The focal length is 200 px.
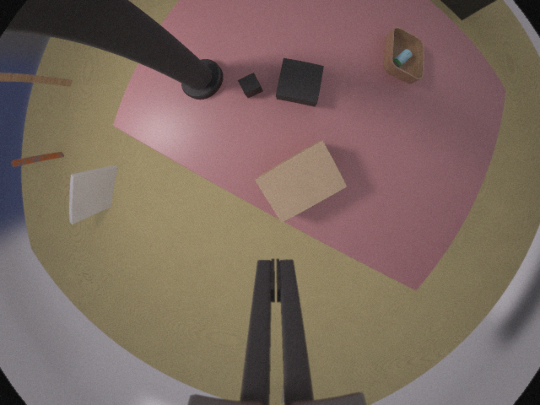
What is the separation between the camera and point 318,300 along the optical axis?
4.801ft

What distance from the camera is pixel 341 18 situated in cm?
27.7

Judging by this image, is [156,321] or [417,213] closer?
[417,213]

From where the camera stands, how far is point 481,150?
12.20 inches

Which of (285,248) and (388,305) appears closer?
(285,248)

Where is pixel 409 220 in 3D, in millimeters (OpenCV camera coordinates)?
(333, 43, 386)

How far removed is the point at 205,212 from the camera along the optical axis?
1.330 meters

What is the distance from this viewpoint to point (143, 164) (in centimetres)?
127.6

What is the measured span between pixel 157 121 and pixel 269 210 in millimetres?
330

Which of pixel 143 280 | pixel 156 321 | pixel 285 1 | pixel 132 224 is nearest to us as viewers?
pixel 285 1

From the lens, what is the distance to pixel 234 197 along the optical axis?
1.281 m

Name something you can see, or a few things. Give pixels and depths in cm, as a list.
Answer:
- battery [402,57]: 26.9 cm
- box [301,181]: 32.0 cm
- block [250,85]: 31.3 cm

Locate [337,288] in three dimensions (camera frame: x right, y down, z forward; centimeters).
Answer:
(54.0, 69.6, 141.8)

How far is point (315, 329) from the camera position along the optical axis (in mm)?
1570

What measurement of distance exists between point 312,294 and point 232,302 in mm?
690

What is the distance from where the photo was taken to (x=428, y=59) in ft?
0.897

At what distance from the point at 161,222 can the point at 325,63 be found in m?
1.510

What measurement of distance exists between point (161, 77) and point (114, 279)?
2399 mm
